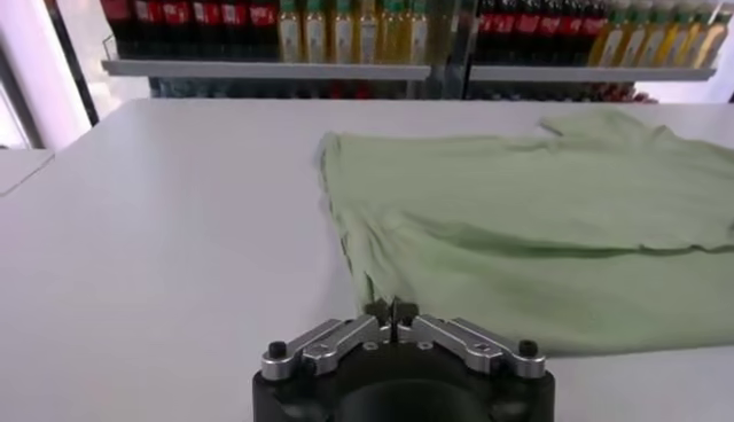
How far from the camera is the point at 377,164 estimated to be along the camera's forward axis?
0.433 meters

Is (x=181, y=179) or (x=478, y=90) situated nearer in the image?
(x=181, y=179)

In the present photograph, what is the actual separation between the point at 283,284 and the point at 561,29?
1.219 metres

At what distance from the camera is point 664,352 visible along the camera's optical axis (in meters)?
0.250

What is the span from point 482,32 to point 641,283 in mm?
989

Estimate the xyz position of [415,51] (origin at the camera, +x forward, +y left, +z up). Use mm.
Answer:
(1092, -131, 474)

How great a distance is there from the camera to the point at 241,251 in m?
0.303

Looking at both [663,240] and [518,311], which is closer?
[518,311]

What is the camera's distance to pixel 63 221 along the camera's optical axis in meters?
0.316

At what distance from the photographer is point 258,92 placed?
1259 mm

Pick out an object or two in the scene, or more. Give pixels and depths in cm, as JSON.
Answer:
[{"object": "shirt", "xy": [539, 231], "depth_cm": 35.0}]

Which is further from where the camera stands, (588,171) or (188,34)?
(188,34)

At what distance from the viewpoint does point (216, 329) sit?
24.0 cm

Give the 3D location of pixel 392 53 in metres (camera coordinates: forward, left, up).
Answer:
(1.093, -0.064, 0.468)

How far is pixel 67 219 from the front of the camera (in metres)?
0.319

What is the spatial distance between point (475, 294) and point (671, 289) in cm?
16.6

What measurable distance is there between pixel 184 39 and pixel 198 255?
3.038ft

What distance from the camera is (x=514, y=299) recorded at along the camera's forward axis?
0.925ft
